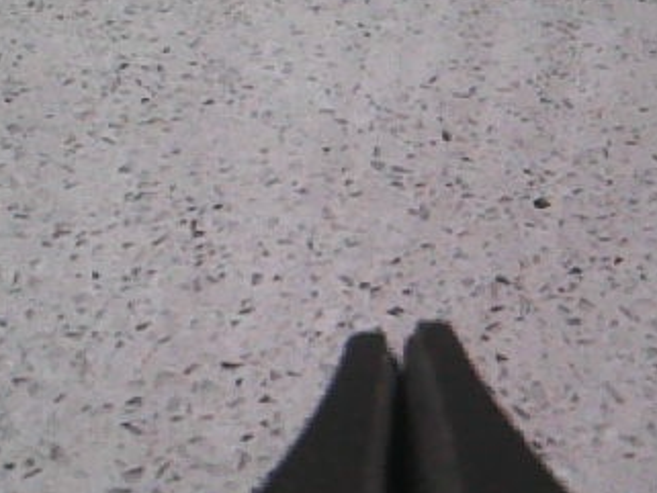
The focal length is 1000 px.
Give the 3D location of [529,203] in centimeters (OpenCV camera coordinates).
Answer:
(4.1, -0.9, 20.3)

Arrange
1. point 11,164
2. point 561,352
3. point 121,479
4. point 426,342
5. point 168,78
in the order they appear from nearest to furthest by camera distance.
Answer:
1. point 426,342
2. point 121,479
3. point 561,352
4. point 11,164
5. point 168,78

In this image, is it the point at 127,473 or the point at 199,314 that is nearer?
the point at 127,473

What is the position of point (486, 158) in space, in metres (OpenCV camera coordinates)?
(0.034, -0.019, 0.212)

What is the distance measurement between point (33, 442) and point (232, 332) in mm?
35

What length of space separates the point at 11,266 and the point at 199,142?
4.7 cm

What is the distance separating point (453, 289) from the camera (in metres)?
0.185

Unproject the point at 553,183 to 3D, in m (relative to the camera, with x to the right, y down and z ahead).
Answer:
(0.047, -0.013, 0.208)

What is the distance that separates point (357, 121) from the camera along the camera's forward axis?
0.717 feet

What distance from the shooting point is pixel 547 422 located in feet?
0.543

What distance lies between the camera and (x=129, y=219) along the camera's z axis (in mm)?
193

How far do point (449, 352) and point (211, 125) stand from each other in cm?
12.0

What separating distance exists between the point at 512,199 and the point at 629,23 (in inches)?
3.28

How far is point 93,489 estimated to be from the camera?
0.504 ft

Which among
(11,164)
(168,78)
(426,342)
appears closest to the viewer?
(426,342)

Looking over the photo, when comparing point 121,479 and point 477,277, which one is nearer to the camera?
point 121,479

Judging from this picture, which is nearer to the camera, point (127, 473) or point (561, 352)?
point (127, 473)

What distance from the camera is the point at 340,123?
0.714 ft

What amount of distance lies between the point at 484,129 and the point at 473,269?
4.4 centimetres

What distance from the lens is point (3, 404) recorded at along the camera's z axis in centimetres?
16.3

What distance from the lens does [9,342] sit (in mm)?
171

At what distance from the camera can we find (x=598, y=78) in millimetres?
236

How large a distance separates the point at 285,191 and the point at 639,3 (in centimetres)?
12.6
